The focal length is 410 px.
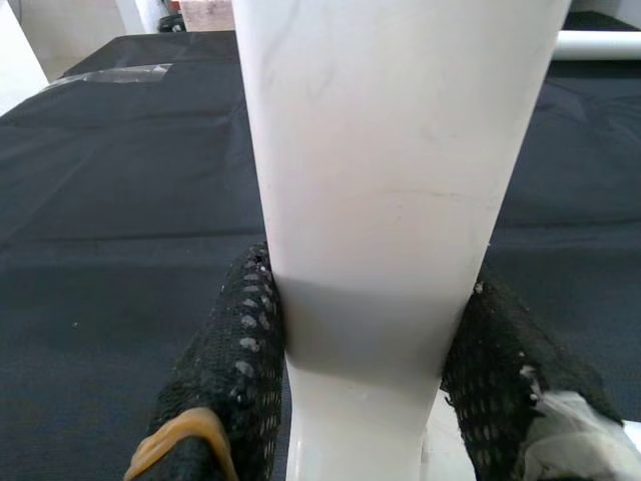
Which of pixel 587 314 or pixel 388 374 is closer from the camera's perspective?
pixel 388 374

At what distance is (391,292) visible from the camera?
0.228 ft

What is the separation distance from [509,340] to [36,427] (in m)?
0.20

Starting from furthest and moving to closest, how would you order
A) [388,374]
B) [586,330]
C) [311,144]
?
1. [586,330]
2. [388,374]
3. [311,144]

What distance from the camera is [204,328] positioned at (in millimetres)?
65

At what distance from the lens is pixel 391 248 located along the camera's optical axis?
0.07m

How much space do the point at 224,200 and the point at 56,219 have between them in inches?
4.77

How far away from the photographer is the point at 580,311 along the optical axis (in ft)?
0.69

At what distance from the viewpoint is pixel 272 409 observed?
0.217ft

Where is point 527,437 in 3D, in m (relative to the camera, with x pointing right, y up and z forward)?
(0.029, -0.029, 0.057)

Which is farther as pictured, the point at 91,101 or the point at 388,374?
the point at 91,101

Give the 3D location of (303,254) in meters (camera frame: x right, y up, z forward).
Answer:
(-0.003, -0.003, 0.068)

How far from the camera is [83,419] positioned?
0.580 ft

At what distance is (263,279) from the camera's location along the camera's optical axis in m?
0.07

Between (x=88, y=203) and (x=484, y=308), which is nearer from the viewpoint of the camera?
(x=484, y=308)

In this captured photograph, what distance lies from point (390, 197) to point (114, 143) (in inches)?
15.33

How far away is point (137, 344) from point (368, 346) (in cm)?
16.9

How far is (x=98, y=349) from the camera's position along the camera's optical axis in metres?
0.20

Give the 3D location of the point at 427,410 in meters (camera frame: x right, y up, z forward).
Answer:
(0.024, -0.039, 0.091)

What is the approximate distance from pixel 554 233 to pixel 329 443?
0.22 m

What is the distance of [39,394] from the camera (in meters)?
0.19

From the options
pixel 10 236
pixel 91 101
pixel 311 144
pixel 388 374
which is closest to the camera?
pixel 311 144

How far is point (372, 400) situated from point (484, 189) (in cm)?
5.4
